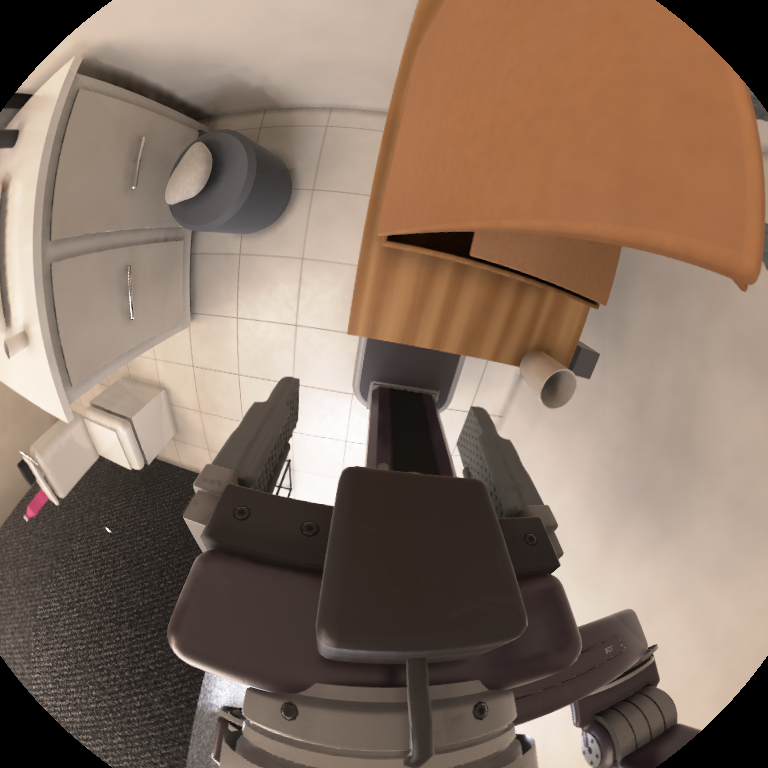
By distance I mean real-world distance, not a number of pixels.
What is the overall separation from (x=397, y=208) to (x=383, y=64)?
867 mm

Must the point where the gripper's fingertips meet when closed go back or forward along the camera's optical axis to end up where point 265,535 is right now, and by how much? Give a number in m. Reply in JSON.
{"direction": "back", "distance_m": 0.101}

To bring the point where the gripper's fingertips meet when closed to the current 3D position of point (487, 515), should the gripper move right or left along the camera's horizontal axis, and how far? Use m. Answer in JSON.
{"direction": "right", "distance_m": 0.020}

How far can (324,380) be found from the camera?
1334 millimetres

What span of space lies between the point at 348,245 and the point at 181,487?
5.982ft

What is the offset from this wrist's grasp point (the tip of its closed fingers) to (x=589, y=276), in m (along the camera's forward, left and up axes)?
(0.076, -0.222, 0.132)

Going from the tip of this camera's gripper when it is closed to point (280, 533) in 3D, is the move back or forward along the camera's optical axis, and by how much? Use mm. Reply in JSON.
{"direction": "back", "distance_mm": 100}

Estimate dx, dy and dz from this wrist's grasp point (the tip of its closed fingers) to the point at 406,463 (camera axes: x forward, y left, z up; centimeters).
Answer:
(54.1, -5.8, -18.5)

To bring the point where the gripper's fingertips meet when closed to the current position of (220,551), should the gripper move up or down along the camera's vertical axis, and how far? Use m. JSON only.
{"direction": "down", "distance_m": 0.022}

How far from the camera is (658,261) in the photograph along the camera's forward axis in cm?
48.9

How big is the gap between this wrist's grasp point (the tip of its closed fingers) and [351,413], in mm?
1279

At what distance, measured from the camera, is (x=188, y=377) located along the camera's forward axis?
132.8cm

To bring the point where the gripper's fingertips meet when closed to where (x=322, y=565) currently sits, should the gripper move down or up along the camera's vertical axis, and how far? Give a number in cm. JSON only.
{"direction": "down", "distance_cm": 2.3}

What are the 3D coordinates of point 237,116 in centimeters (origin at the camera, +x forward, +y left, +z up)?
(73.1, 65.1, 118.8)

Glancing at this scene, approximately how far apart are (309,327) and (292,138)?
33.94 inches

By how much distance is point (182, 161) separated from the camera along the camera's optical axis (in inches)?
19.58

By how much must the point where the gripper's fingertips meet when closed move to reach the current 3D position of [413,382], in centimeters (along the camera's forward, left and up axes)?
(90.3, -11.1, 2.2)

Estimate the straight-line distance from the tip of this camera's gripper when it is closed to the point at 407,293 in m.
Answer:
0.282

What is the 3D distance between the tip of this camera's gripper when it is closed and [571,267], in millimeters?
249

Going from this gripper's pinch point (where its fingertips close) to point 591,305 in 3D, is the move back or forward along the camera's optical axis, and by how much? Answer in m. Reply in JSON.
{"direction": "forward", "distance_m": 0.100}
